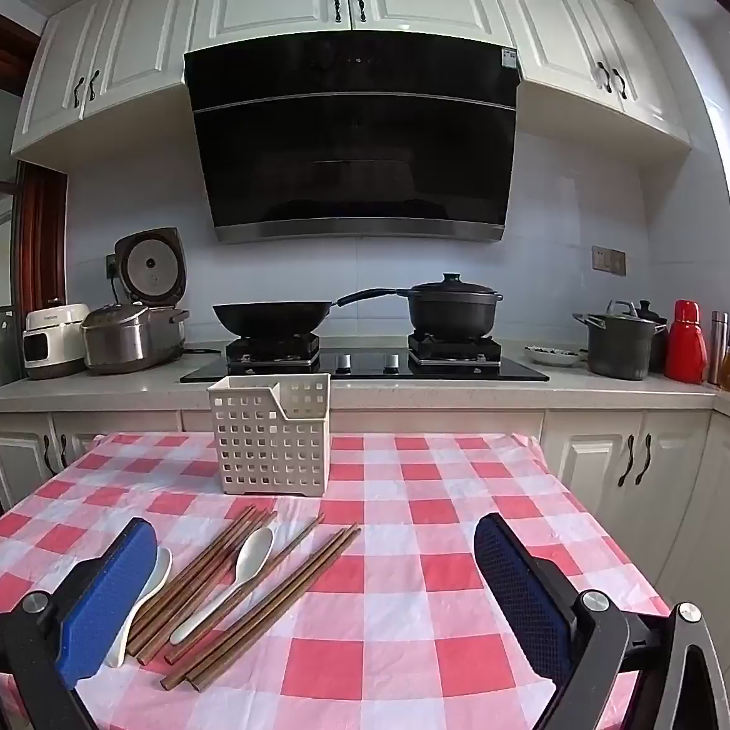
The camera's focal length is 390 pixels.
Going straight from the black pot at (620, 339) to the beige perforated utensil basket at (270, 421) covers 85 cm.
From the image, the width of the beige perforated utensil basket is estimated at 15 cm.
Of the black pot at (620, 339) and the beige perforated utensil basket, the shallower in depth is the beige perforated utensil basket.
